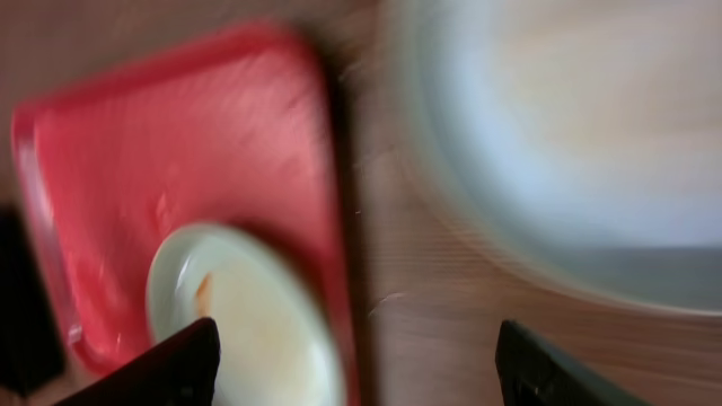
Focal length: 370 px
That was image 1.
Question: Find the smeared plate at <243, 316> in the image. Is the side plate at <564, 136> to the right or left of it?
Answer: right

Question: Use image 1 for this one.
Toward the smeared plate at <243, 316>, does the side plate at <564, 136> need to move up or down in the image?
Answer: down

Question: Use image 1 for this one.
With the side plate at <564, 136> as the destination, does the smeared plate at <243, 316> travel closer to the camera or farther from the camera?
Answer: closer

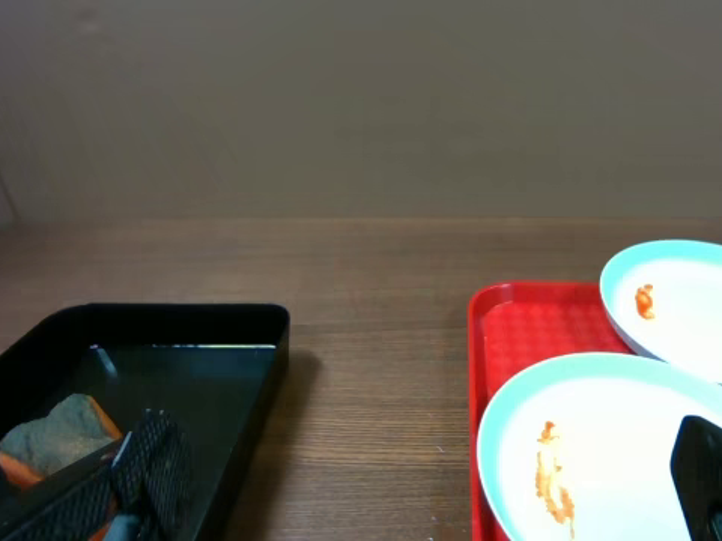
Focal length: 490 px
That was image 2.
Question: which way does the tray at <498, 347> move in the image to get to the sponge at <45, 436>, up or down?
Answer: down

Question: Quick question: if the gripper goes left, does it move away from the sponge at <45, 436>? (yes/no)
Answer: no

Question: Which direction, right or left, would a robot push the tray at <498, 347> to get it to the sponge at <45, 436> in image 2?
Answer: left

